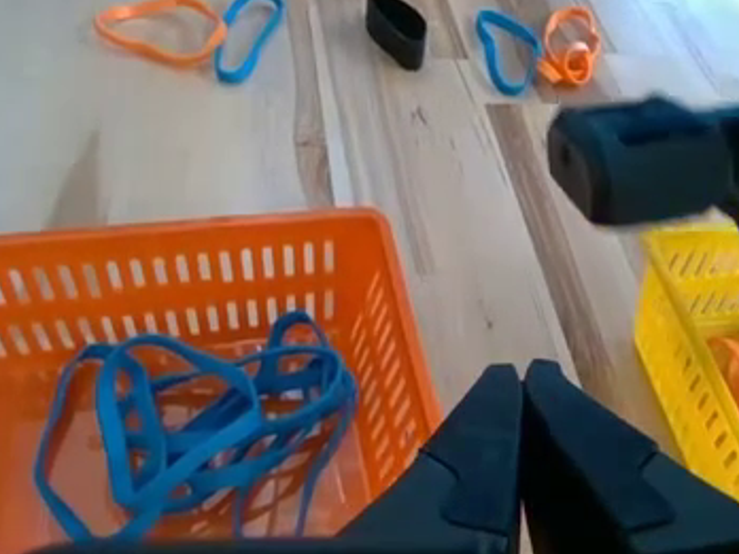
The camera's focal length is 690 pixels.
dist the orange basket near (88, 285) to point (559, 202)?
My estimate is 20.8 cm.
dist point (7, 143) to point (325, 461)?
My estimate is 20.7 cm.
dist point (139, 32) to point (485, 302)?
My estimate is 23.8 cm.
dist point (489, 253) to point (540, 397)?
My estimate is 22.3 cm.
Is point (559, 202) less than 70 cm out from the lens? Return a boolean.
True
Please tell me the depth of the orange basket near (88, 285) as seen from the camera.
Looks like 23.7 cm.
